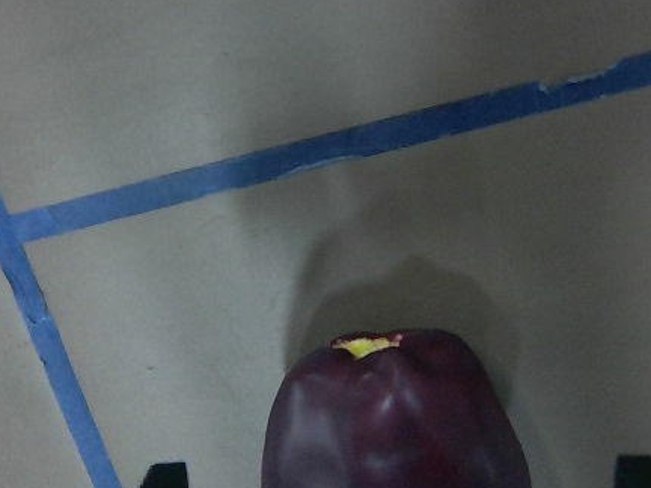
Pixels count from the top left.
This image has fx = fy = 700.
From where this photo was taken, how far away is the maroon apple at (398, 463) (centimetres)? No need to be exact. It's 17 centimetres away.
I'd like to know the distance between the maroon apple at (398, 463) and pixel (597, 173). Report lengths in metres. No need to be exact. About 0.10 metres.
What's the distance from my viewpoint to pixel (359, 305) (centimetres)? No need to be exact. About 21 centimetres.
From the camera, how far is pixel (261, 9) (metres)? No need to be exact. The depth is 0.18 metres.
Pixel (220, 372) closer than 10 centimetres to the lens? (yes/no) No.
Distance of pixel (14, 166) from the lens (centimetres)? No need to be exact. Looks like 20 centimetres.
